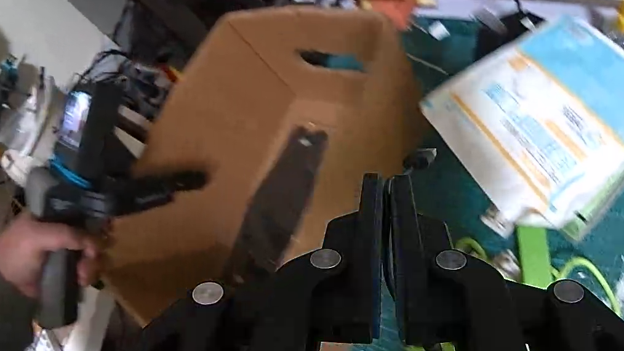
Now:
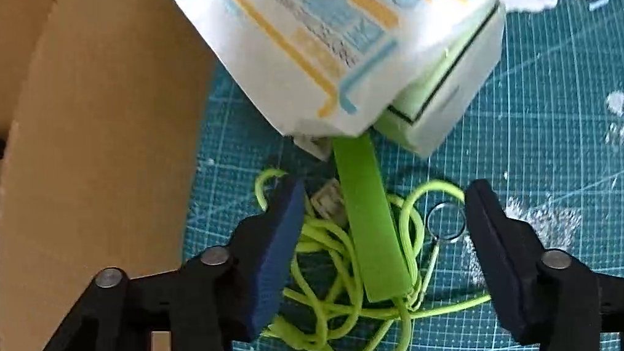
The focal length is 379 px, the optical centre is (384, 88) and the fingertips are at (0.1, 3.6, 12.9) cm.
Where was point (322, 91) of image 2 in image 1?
[537, 197]
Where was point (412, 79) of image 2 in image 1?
[592, 196]
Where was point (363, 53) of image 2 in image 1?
[564, 176]
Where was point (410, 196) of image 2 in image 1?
[562, 268]
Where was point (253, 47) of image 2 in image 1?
[487, 157]
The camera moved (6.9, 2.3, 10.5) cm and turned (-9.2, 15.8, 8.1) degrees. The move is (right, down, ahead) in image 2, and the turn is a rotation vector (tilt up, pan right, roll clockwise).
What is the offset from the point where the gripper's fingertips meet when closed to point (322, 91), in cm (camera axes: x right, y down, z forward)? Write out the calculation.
Same point in image 1: (537, 197)
Lens distortion: too large to triangulate
Depth by eye ≈ 16.0 cm
Right of the camera = (x - centre x) * depth / focal length = (322 - 384) * 16.0 / 379 = -2.6 cm
Down from the camera = (y - centre y) * depth / focal length = (91 - 88) * 16.0 / 379 = 0.1 cm
From the fingertips = (right, down, depth) - fingertips = (-2.6, 0.1, 16.0) - (0.1, 3.6, 12.9) = (-2.7, -3.5, 3.1) cm
Between the fingers? no
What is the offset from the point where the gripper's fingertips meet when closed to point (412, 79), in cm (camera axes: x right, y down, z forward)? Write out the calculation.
Same point in image 1: (592, 196)
Lens distortion: too large to triangulate
Depth by eye ≈ 16.0 cm
Right of the camera = (x - centre x) * depth / focal length = (412 - 384) * 16.0 / 379 = 1.2 cm
Down from the camera = (y - centre y) * depth / focal length = (79 - 88) * 16.0 / 379 = -0.4 cm
From the fingertips = (right, down, depth) - fingertips = (1.2, -0.4, 16.0) - (0.1, 3.6, 12.9) = (1.1, -4.0, 3.1) cm
Between the fingers? no
